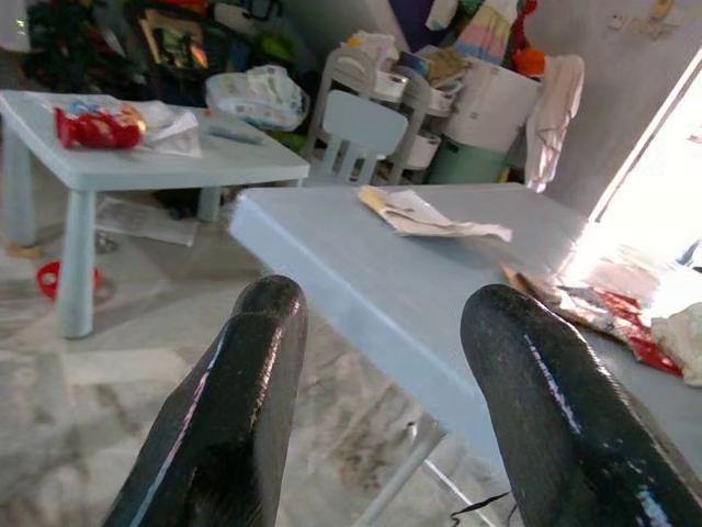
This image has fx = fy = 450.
Q1. Work out how far the spot at x=547, y=365 is from the camera's viewpoint.
A1. 6.9 cm

Q2. How big is the depth gap between the spot at x=479, y=266 and the spot at x=375, y=273?
A2. 9.4 cm

Q3. Give me the depth of the spot at x=354, y=461.
A3. 107.6 cm

